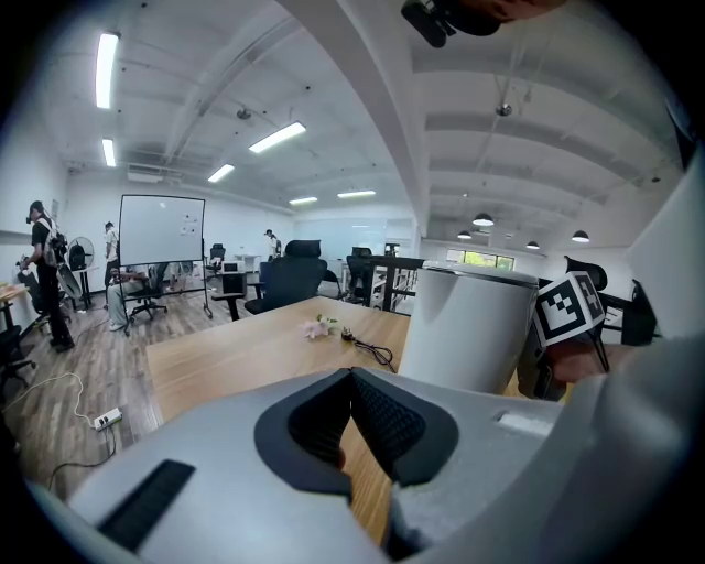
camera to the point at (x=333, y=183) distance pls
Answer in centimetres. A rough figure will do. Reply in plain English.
In camera coordinates, the point at (x=333, y=183) has a depth of 554 centimetres.

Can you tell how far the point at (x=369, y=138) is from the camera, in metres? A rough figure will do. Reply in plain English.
The camera is separated from the point at (x=369, y=138) by 3.09 metres.

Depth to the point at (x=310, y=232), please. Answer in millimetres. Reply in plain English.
The camera is separated from the point at (x=310, y=232) by 6137 millimetres.

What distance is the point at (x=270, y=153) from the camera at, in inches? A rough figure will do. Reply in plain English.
From where the picture was taken, the point at (x=270, y=153) is about 143 inches away.

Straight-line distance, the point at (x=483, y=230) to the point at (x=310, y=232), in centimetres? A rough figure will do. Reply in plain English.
The vector from the point at (x=483, y=230) to the point at (x=310, y=232) has a length of 670 centimetres.

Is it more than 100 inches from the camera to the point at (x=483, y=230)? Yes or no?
Yes.

